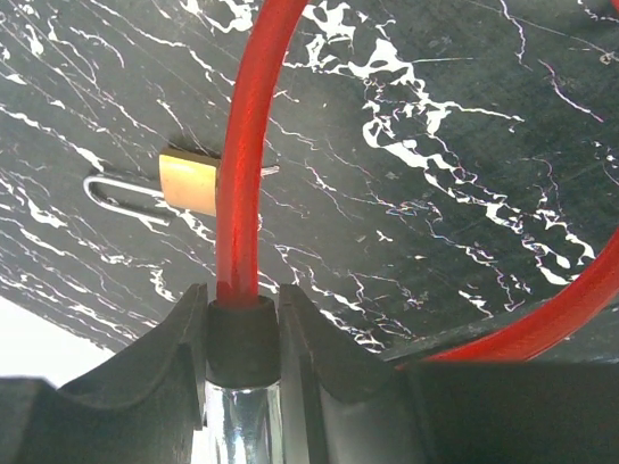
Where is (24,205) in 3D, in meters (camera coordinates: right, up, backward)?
(-0.284, 0.027, -0.462)

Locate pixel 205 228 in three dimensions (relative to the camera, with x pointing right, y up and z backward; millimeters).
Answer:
(-93, 3, -430)

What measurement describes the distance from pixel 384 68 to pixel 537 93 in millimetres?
83

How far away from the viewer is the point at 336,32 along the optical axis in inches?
10.82

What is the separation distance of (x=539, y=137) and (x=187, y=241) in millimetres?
296

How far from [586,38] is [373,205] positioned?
0.534ft

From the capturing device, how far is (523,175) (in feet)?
1.067

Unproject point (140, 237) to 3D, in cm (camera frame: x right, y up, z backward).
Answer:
(-16.3, -0.5, -46.1)

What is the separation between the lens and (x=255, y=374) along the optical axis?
0.137m

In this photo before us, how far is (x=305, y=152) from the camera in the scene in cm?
34.4

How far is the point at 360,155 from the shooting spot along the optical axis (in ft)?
1.104

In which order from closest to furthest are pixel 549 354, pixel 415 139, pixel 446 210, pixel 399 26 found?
pixel 399 26 < pixel 415 139 < pixel 446 210 < pixel 549 354

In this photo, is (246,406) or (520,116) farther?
(520,116)

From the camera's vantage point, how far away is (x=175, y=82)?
31.9 cm

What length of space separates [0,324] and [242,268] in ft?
2.243

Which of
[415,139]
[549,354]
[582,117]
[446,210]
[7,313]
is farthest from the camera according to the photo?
[7,313]

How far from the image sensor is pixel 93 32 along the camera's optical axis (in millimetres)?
301

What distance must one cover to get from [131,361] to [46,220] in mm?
456

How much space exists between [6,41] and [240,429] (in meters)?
0.323

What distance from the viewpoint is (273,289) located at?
1.580ft

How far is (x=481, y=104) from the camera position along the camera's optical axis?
0.960 feet

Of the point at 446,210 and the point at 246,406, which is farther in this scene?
the point at 446,210
